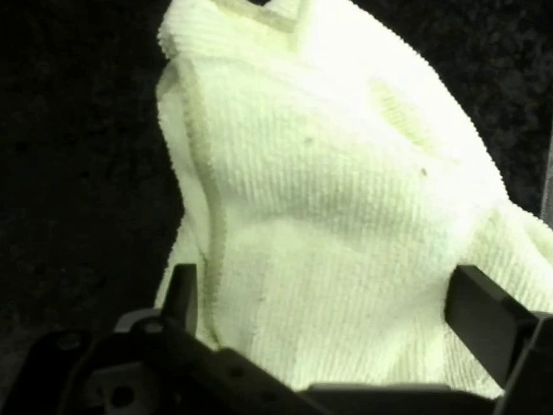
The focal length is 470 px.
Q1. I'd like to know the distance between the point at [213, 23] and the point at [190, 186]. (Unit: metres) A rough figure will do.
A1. ~0.05 m

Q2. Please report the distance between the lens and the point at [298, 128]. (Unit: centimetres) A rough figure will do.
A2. About 14 cm from the camera.

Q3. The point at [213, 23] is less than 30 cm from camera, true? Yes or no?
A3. Yes

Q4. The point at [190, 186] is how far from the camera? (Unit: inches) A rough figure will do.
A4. Approximately 6 in.

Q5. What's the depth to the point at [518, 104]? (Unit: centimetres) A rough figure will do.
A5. The depth is 24 cm.

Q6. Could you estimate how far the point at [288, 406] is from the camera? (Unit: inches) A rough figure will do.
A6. 3 in.

